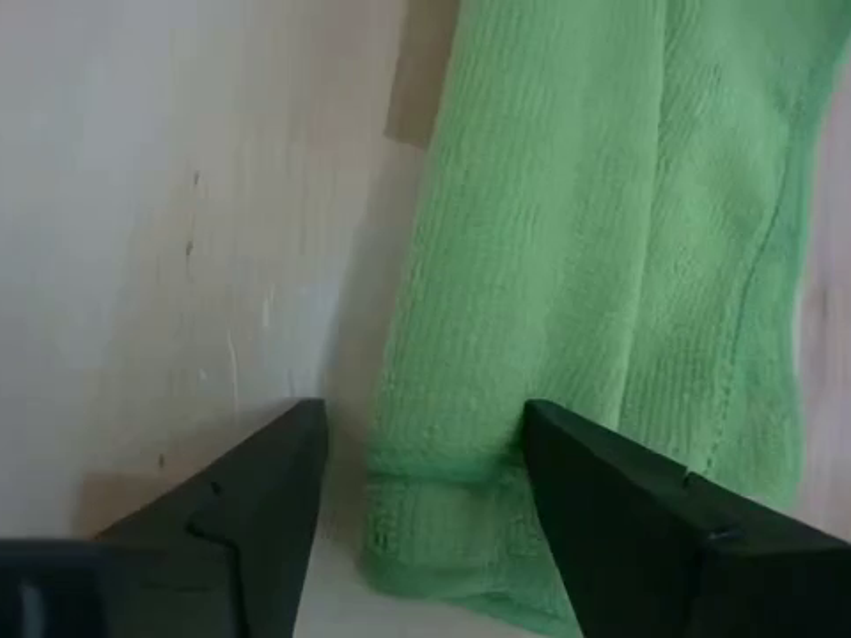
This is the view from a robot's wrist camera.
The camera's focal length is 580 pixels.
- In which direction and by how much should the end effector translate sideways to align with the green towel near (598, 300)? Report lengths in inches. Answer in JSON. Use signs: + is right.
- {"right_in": 1.4}
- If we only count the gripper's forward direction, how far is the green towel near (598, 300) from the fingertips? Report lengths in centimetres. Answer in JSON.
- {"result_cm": 1.3}
